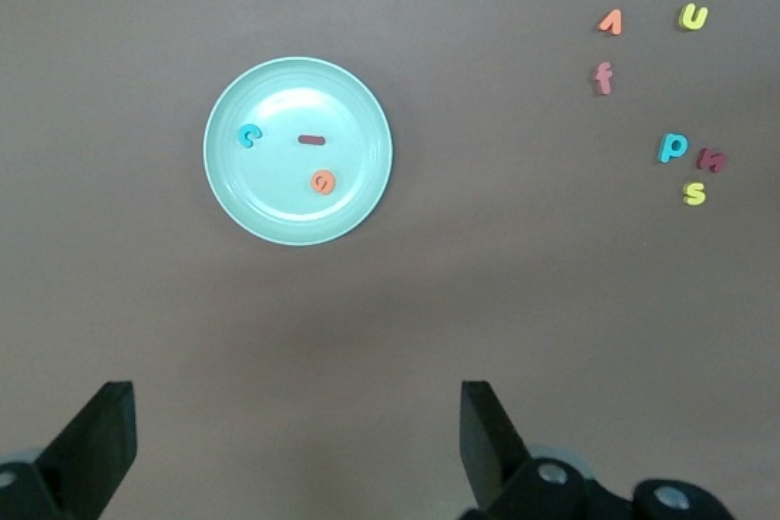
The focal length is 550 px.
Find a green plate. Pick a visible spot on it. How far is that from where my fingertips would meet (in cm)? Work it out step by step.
Where the fingertips would meet: at (299, 393), depth ≈ 16.4 cm
Green plate: at (288, 211), depth ≈ 60.1 cm
Ahead = object depth − fingertip depth = 60.1 − 16.4 = 43.7 cm
Right of the fingertips ≈ -4.0 cm
Down from the fingertips ≈ -3.3 cm
Total distance = √(ahead² + right² + down²) = √(43.7² + (-4.0)² + (-3.3)²) = 44.0 cm
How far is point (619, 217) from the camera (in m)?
0.60
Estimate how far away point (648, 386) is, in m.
0.63
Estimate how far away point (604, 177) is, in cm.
59.8
